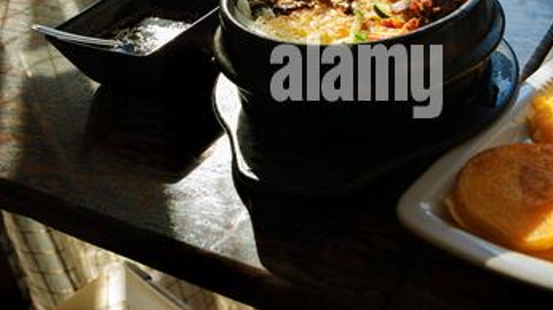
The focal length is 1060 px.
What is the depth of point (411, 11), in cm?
64.2
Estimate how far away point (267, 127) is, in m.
0.635
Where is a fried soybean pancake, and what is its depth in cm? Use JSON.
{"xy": [533, 195], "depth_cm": 57.5}
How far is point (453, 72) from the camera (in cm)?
59.9
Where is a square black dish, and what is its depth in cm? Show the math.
Pixel: (138, 21)
Opposite edges: (59, 50), (218, 21)
Apparent size = sqrt((218 - 59)^2 + (50 - 21)^2) = 162 px
Actual size: about 11.2 cm
Distance from the camera = focal length * actual size / apparent size = 1060 * 11.2 / 162 = 73.3 cm
